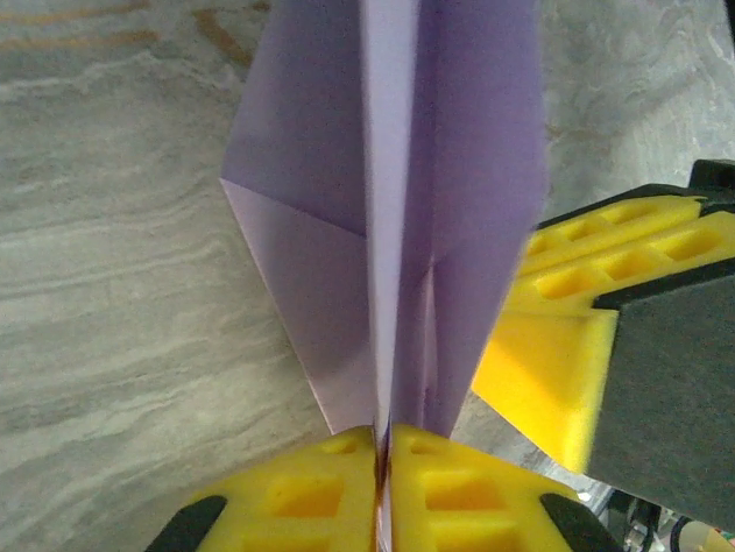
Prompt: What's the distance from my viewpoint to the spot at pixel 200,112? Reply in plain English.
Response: Looking through the camera, the spot at pixel 200,112 is about 66mm away.

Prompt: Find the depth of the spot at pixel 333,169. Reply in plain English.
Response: Seen from the camera, the spot at pixel 333,169 lies at a depth of 81mm.

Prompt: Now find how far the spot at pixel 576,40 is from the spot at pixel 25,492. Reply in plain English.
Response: The distance of the spot at pixel 25,492 from the spot at pixel 576,40 is about 153mm.

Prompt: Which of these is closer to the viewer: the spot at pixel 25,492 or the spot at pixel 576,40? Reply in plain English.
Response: Between the spot at pixel 25,492 and the spot at pixel 576,40, the lens is nearest to the spot at pixel 25,492.

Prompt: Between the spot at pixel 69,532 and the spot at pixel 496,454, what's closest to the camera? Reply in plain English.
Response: In this photo, of the spot at pixel 69,532 and the spot at pixel 496,454, the one closer to the camera is the spot at pixel 69,532.

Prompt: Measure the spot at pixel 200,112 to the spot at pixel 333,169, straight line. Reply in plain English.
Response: The spot at pixel 200,112 and the spot at pixel 333,169 are 24mm apart.

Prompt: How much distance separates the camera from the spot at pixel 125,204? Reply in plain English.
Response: From the viewpoint of this photo, the spot at pixel 125,204 is 62mm away.

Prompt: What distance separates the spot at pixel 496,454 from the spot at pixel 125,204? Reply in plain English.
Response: A straight line from the spot at pixel 496,454 to the spot at pixel 125,204 would be 137mm long.

